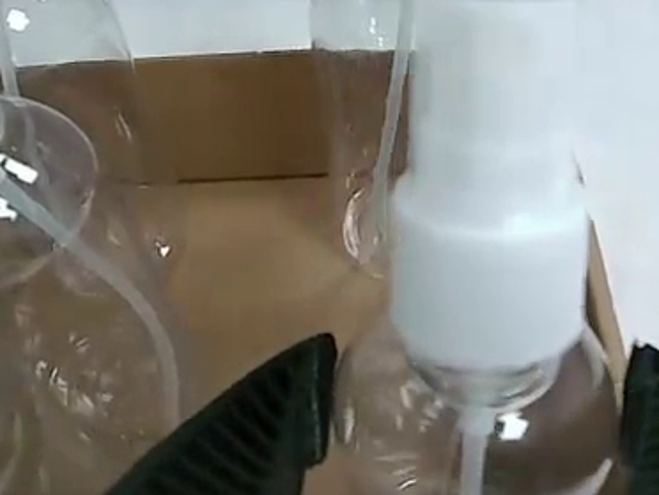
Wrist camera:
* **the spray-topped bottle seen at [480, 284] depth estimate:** 88 millimeters
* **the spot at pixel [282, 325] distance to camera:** 221 millimeters
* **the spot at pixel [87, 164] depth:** 153 millimeters
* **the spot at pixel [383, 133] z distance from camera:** 179 millimeters
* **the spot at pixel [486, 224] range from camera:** 84 millimeters
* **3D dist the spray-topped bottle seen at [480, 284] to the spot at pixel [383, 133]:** 97 millimeters
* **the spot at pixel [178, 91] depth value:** 224 millimeters
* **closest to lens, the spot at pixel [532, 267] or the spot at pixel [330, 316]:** the spot at pixel [532, 267]
